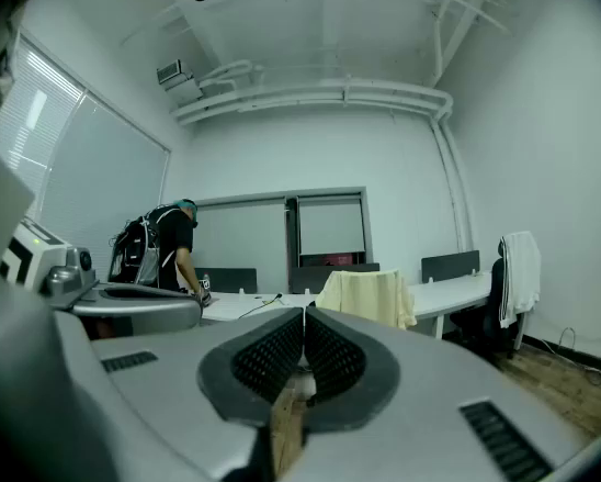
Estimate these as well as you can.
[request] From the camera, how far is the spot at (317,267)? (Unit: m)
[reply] 1.476 m
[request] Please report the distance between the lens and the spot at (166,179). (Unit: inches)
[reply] 61.5 in
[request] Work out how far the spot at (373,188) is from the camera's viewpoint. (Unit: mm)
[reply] 1547 mm
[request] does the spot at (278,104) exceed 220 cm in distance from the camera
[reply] no
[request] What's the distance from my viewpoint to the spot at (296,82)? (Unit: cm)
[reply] 125.6 cm
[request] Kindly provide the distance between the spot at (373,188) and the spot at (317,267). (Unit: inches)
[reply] 38.2 in
